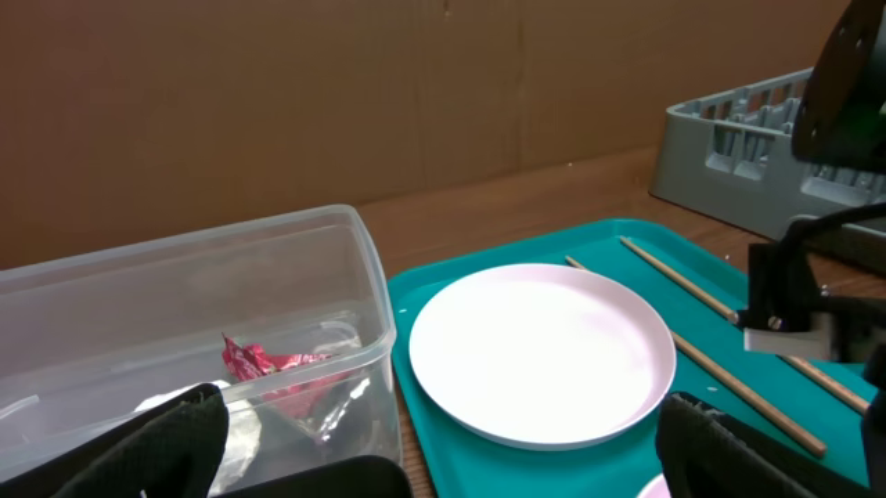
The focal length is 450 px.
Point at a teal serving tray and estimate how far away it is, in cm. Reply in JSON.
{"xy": [481, 469], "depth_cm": 26.6}
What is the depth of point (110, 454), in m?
0.064
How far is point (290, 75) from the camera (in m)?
0.516
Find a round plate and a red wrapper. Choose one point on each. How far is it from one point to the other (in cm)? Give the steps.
Round plate: pixel (543, 353), depth ≈ 33.7 cm
Red wrapper: pixel (251, 364), depth ≈ 34.1 cm
Offset across the image ≈ 22.1 cm
Depth offset = 34.1 - 33.7 = 0.4 cm
Distance = √(offset across the image² + depth offset²) = √(22.1² + 0.4²) = 22.1 cm
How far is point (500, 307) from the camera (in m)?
0.382
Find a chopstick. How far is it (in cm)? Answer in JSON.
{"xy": [820, 378], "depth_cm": 29.5}
